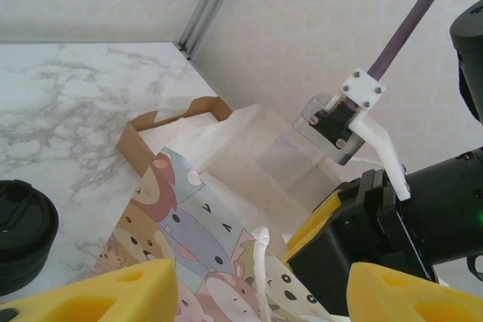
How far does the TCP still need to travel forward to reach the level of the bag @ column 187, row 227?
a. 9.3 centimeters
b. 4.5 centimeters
a
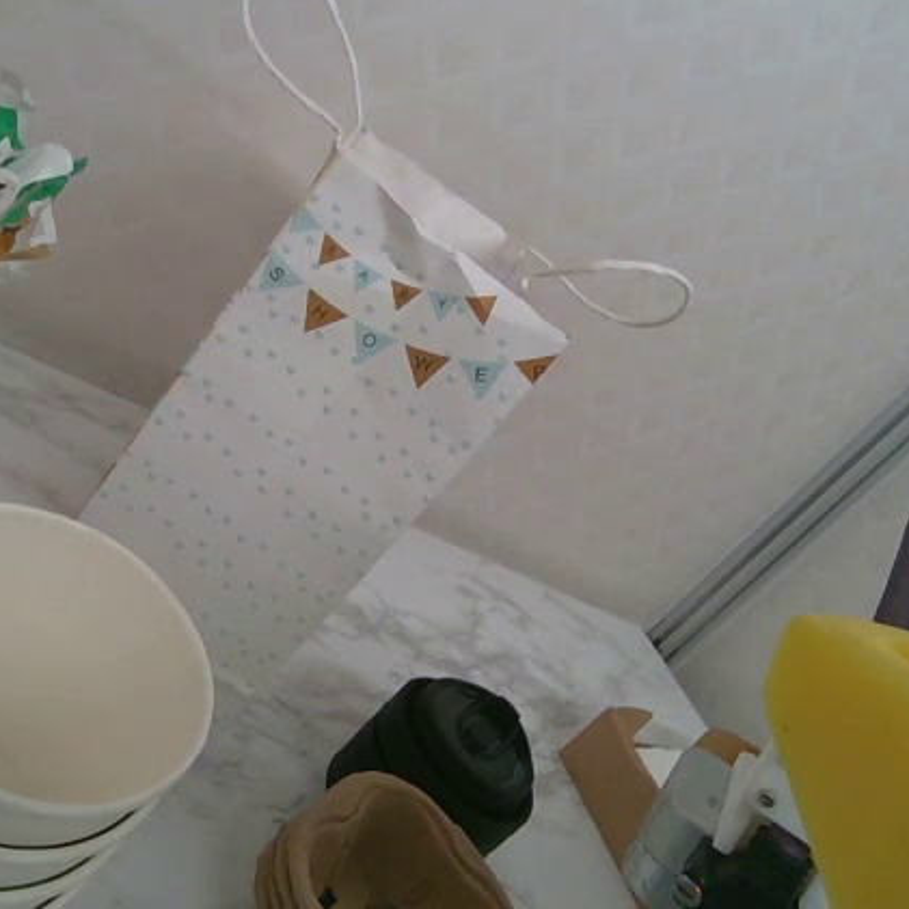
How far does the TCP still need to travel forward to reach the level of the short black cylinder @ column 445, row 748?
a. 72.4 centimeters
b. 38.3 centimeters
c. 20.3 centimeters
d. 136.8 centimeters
c
